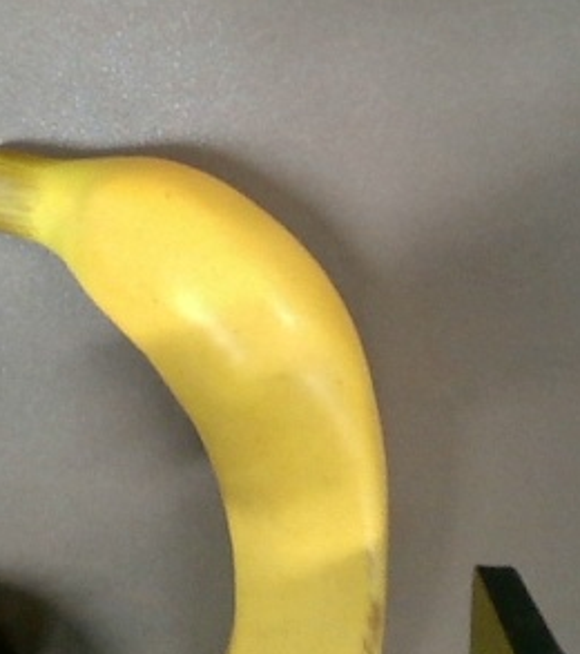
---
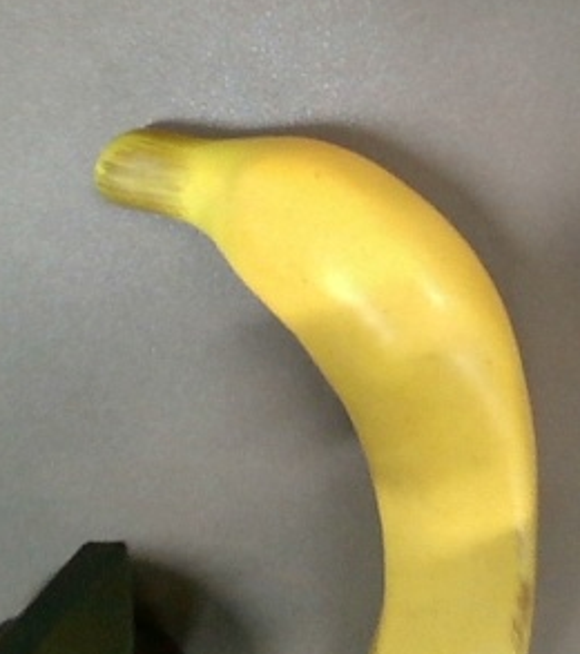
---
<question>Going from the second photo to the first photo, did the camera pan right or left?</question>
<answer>Right.</answer>
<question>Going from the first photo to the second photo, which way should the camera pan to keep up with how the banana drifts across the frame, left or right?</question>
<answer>Right.</answer>
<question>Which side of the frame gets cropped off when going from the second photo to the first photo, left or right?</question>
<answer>Left.</answer>
